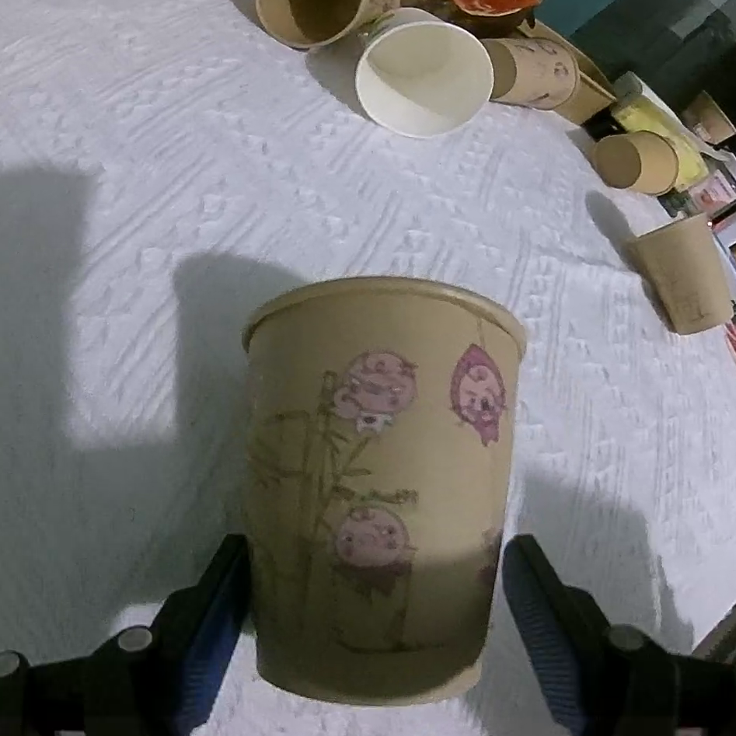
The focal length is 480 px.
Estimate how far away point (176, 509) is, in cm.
12.0
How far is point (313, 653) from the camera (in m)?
0.087
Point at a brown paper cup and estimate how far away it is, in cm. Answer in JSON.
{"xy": [383, 489], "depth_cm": 8.6}
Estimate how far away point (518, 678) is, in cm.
15.6
